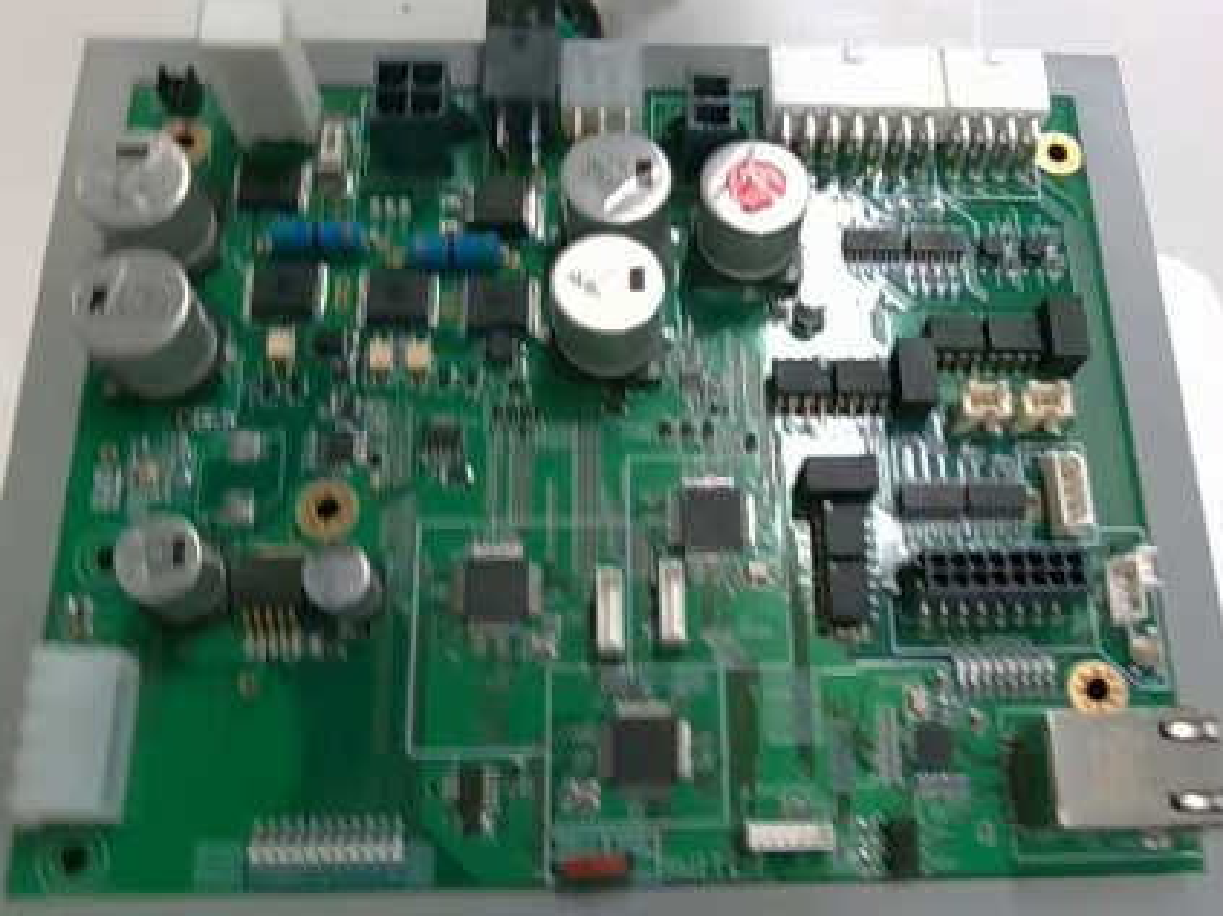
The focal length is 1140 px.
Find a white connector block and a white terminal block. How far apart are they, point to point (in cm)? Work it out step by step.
White connector block: at (79, 723), depth: about 15.6 cm
White terminal block: at (258, 67), depth: about 18.0 cm
Difference in the image plane: about 10.2 cm
Depth difference = 18.0 - 15.6 = 2.4 cm
Distance = sqrt(difference in the image plane^2 + depth difference^2) = sqrt(10.2^2 + 2.4^2) = 10.5 cm
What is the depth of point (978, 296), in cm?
19.6
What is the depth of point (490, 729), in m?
0.17
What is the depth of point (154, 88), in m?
0.20
